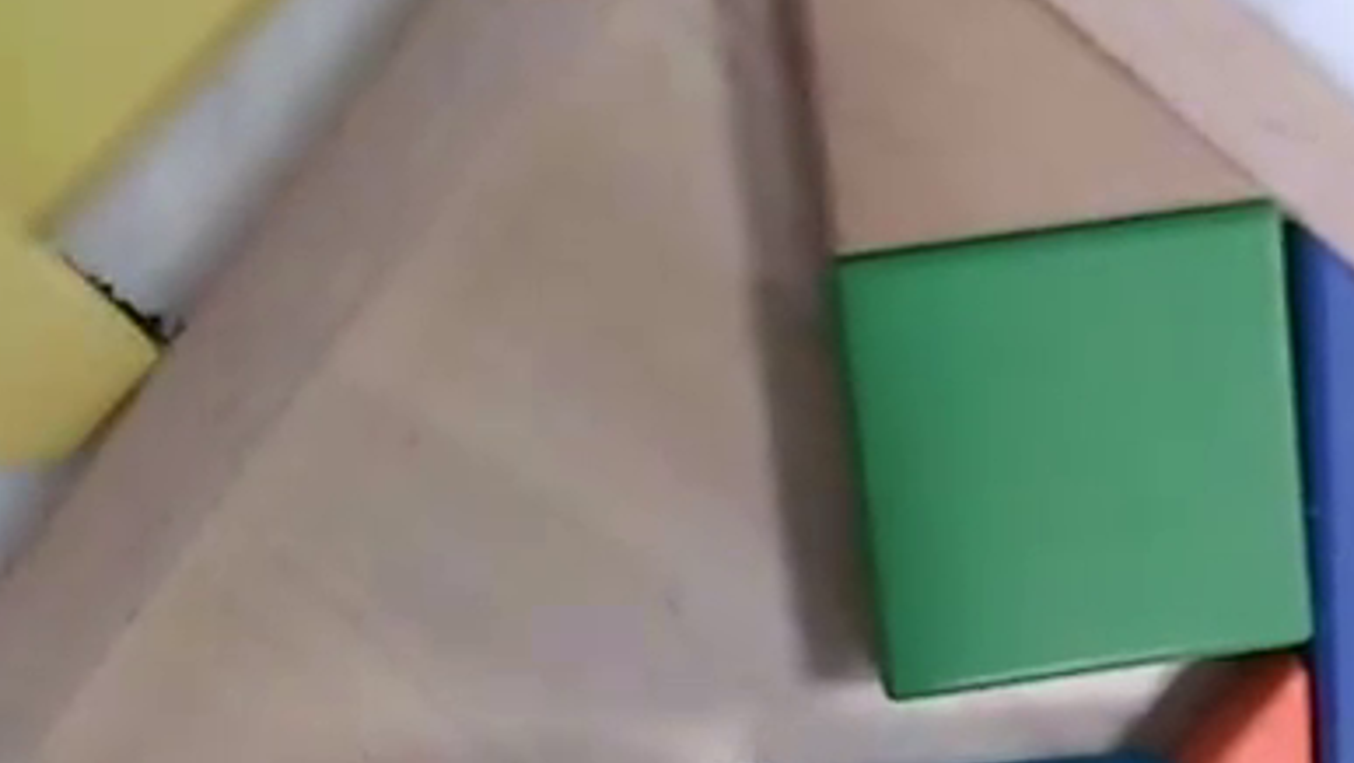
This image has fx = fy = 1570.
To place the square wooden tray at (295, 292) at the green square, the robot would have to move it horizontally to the right in the image.
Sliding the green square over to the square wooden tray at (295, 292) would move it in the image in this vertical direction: up.
